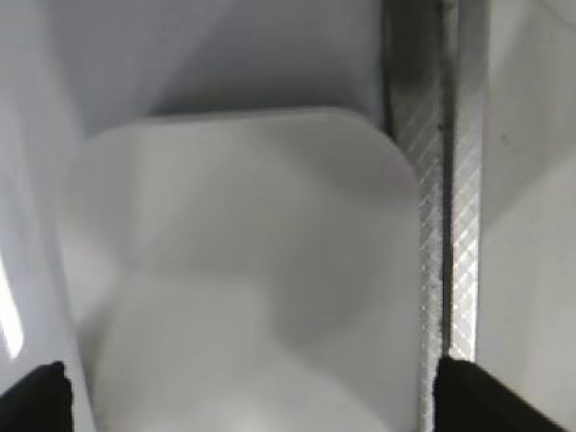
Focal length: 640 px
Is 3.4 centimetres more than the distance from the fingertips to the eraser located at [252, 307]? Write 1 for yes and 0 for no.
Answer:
1
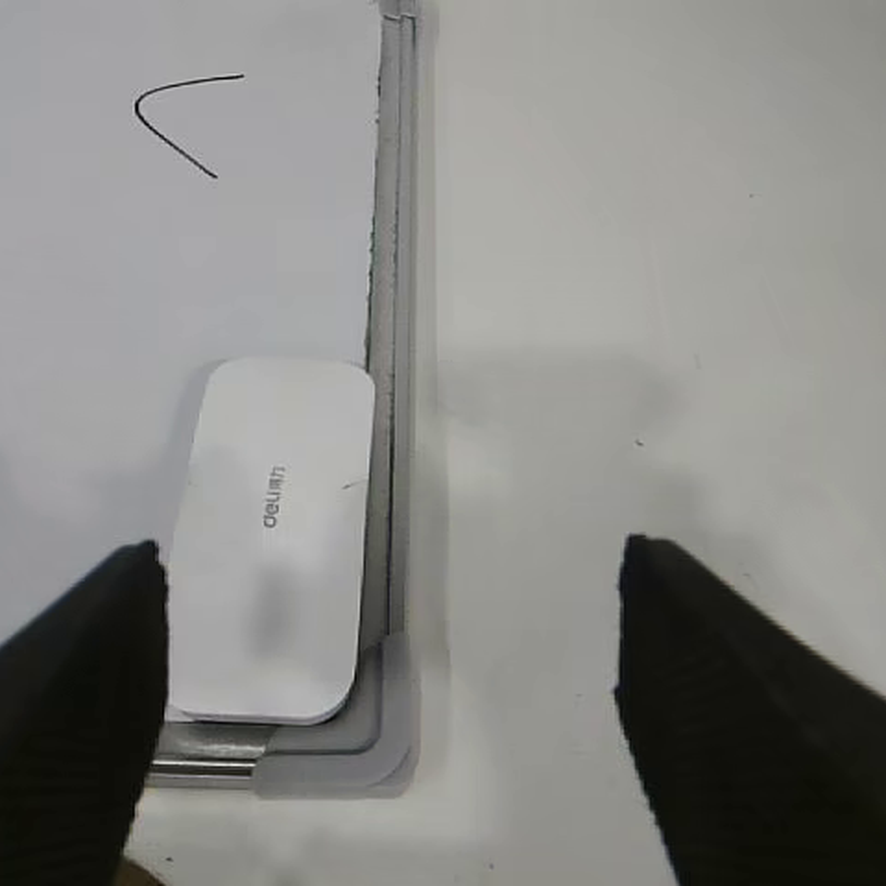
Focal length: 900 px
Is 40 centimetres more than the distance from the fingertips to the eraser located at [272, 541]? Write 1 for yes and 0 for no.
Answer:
1
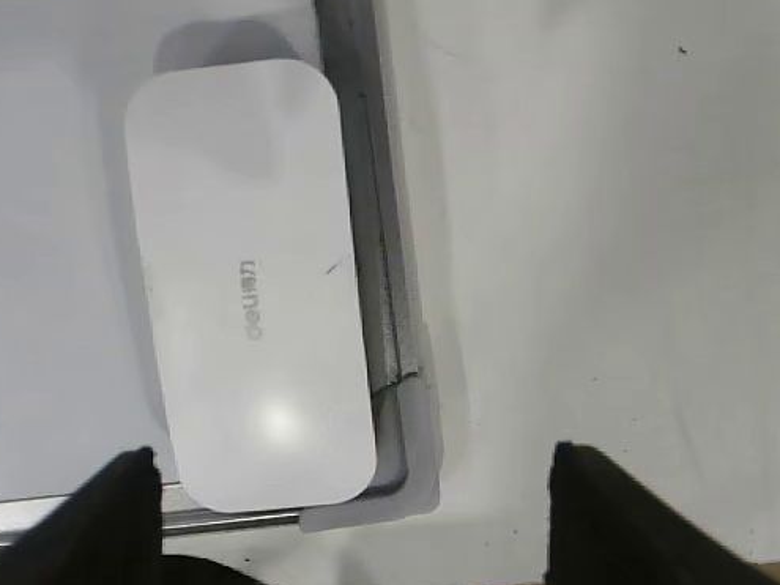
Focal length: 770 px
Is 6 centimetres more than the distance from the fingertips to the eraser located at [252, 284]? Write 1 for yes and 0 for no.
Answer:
0
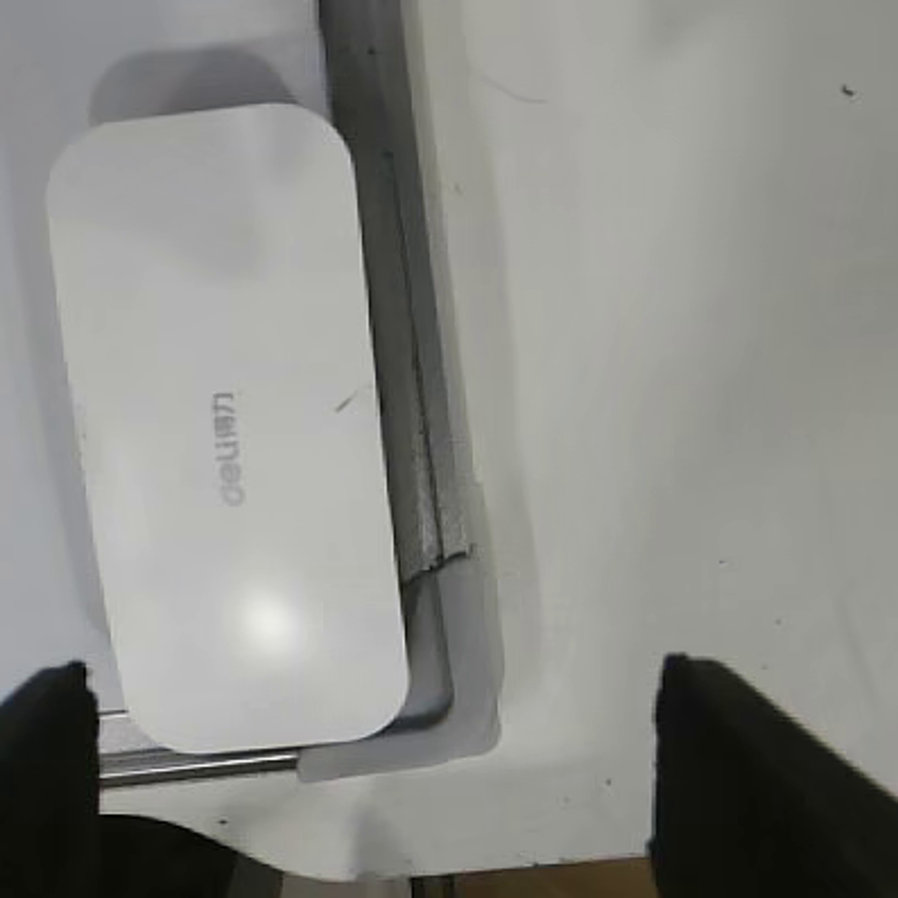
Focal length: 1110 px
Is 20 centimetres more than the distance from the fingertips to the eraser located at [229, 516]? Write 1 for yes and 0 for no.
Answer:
1
